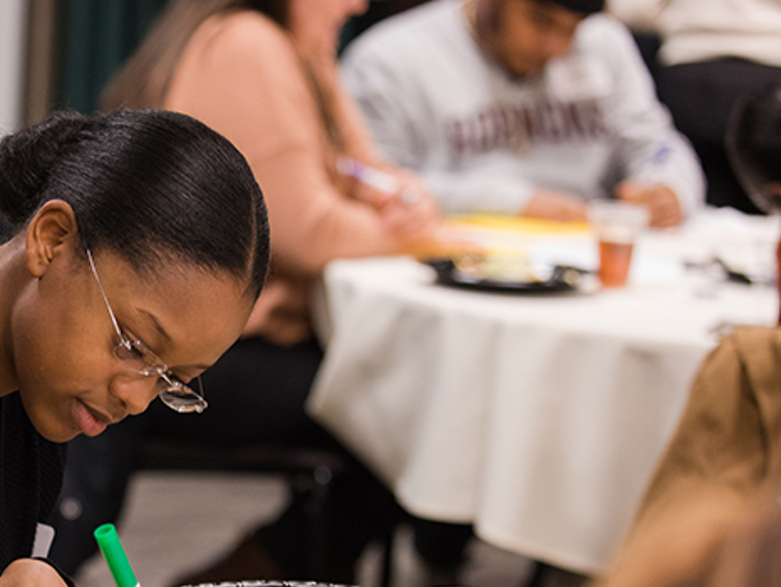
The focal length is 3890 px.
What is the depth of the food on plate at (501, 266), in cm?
423.7
